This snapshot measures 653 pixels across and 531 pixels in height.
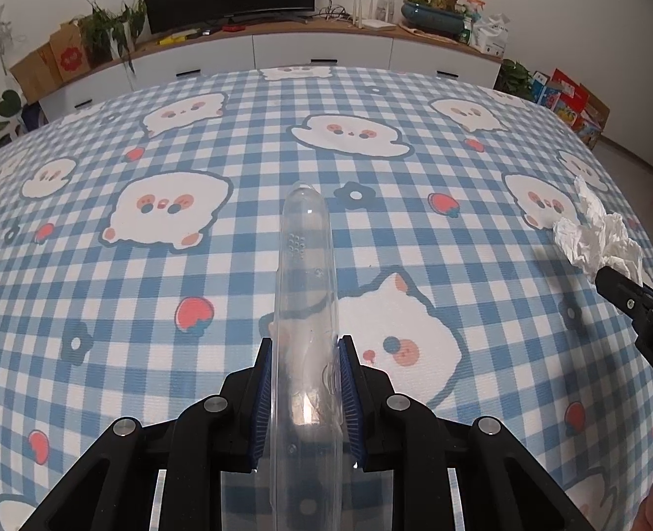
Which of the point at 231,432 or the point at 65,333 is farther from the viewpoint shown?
the point at 65,333

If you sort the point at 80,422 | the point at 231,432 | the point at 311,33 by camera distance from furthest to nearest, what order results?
the point at 311,33
the point at 80,422
the point at 231,432

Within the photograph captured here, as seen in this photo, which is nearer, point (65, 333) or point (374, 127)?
point (65, 333)

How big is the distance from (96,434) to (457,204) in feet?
0.945

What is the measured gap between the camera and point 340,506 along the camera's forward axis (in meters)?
0.094

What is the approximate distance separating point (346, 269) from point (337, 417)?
89mm

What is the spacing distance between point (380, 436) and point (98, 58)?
1.591 metres

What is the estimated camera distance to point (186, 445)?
5.5 cm

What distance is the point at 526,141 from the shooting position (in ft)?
0.992

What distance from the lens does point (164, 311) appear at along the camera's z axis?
0.155 m

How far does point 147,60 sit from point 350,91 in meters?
1.152

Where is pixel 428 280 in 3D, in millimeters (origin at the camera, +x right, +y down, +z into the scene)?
(63, 9, 178)

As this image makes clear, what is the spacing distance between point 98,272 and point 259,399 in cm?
16.7

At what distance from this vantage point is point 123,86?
0.942 metres

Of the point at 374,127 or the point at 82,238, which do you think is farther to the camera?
the point at 374,127

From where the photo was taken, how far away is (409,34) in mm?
991

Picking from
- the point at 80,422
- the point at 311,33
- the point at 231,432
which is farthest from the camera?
the point at 311,33

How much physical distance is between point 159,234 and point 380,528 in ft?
0.725

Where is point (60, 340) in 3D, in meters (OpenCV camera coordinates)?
(-0.172, 0.047, 0.135)

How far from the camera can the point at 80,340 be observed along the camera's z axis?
138mm

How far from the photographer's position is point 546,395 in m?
0.138

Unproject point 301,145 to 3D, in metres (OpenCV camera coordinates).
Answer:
(-0.020, -0.103, 0.246)

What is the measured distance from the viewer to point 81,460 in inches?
1.62
